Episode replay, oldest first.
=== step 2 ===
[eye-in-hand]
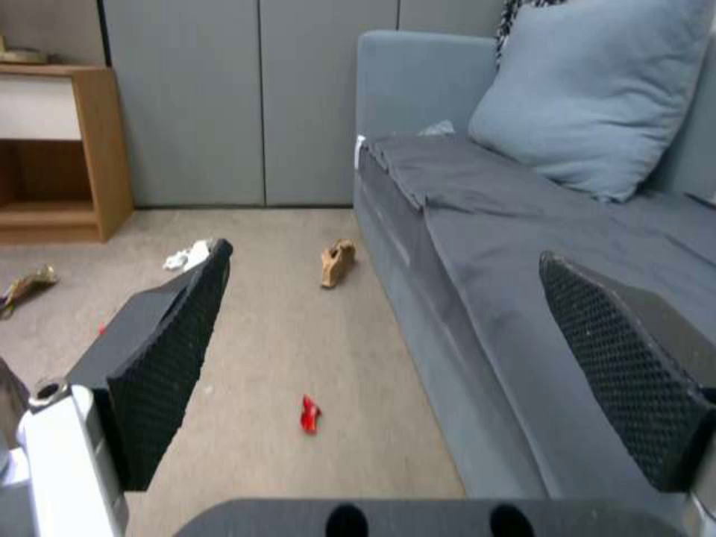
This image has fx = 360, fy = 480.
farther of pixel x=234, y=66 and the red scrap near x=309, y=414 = Pixel x=234, y=66.
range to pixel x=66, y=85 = 108.8 cm.
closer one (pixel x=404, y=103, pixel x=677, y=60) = Pixel x=677, y=60.
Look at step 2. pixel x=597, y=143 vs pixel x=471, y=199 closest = Pixel x=471, y=199.
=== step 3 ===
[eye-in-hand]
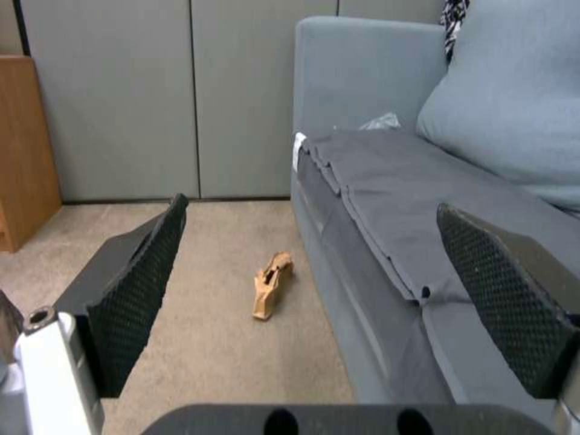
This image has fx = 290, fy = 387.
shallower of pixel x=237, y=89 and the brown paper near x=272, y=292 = The brown paper near x=272, y=292.
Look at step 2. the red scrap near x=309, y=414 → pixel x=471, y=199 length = 43.7 cm.
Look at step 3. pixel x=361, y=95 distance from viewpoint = 105.5 cm.
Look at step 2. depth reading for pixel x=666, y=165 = 84.2 cm.
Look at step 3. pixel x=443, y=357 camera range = 26.6 cm.
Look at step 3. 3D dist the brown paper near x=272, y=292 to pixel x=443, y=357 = 51.0 cm.
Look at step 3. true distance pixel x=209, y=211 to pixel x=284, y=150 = 36.7 cm.
